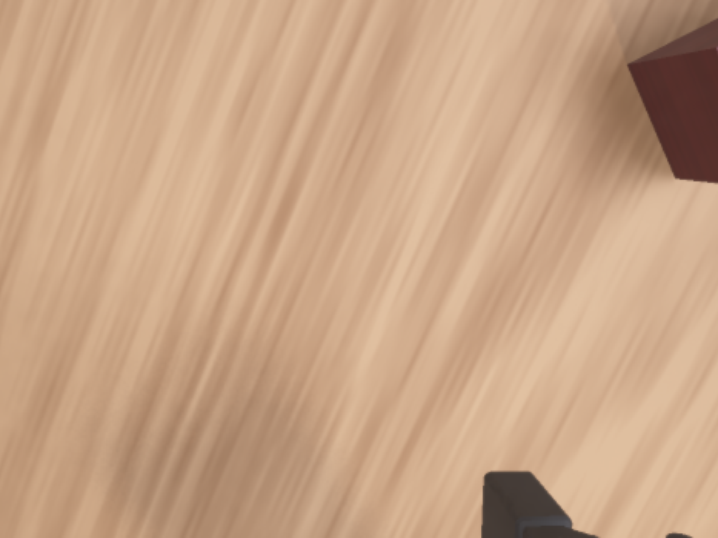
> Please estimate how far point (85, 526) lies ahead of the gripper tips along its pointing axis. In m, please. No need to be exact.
~0.09 meters
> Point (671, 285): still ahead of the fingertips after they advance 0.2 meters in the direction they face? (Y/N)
N
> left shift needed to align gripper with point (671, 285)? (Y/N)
N
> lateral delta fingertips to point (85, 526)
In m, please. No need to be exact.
0.04 meters left
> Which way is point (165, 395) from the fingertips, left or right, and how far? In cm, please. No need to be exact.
2 centimeters left
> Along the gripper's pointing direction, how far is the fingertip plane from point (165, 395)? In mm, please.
~92 millimeters
